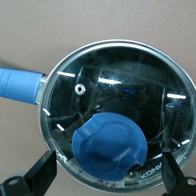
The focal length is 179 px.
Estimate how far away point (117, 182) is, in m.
0.196
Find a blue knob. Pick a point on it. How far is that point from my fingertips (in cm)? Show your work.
Where the fingertips would meet: at (110, 155), depth ~ 16.4 cm
Blue knob: at (110, 145), depth ~ 14.4 cm
Ahead = object depth - fingertip depth = 14.4 - 16.4 = -2.0 cm
Right of the fingertips ~ 0.2 cm
Down from the fingertips ~ -1.6 cm
Straight-line distance = sqrt(ahead**2 + right**2 + down**2) = sqrt((-2.0)**2 + 0.2**2 + (-1.6)**2) = 2.6 cm
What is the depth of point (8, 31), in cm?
26.6
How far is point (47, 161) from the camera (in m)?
0.132
